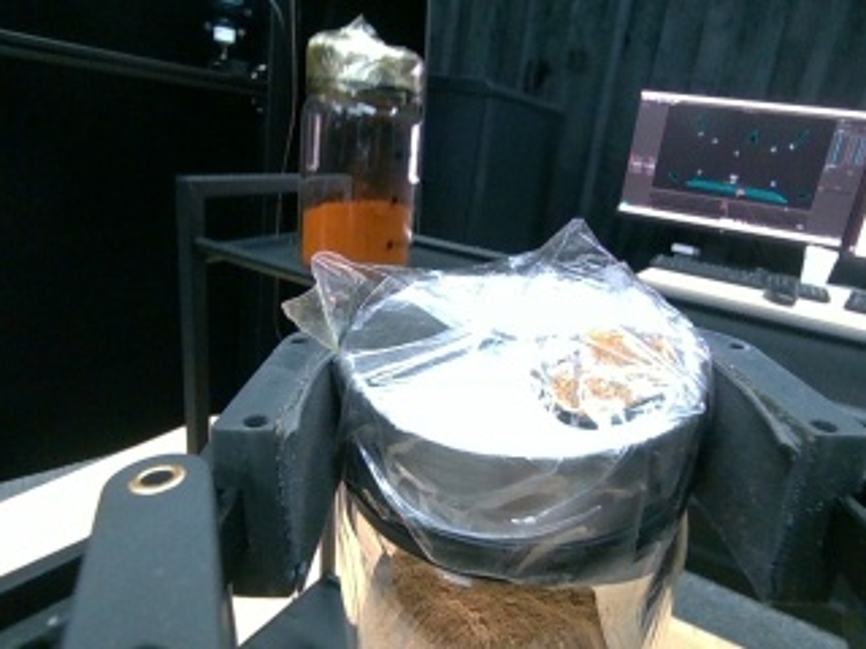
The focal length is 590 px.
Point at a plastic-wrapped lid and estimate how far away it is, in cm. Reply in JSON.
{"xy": [353, 60], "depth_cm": 25.3}
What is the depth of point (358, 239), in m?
0.262
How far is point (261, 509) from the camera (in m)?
0.072
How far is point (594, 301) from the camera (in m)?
0.097
